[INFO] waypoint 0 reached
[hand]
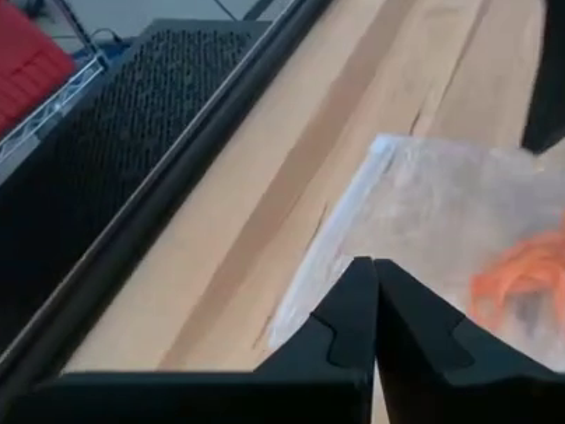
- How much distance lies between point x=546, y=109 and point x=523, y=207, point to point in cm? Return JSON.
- {"estimate_cm": 6.9}
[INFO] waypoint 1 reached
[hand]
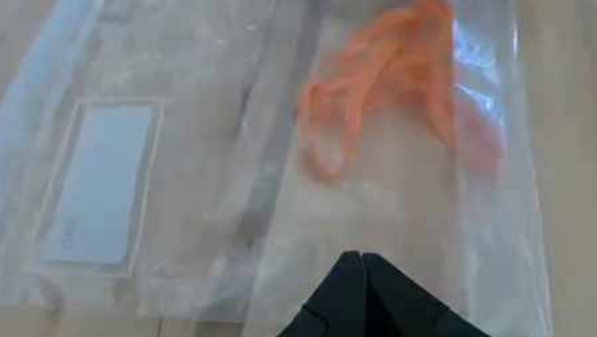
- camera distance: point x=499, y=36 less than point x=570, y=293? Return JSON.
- {"estimate": false}
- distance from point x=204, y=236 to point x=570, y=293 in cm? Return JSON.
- {"estimate_cm": 10.3}
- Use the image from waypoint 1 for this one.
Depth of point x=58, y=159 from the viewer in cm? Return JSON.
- {"estimate_cm": 12.9}
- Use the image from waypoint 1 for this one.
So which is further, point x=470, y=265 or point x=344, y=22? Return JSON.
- {"estimate": "point x=344, y=22"}
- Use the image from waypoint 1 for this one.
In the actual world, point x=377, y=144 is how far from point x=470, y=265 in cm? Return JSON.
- {"estimate_cm": 4.6}
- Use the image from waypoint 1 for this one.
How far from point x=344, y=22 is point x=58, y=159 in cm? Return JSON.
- {"estimate_cm": 10.7}
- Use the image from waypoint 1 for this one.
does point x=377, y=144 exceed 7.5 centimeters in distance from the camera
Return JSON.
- {"estimate": true}
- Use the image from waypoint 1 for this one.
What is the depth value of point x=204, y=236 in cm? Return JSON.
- {"estimate_cm": 11.8}
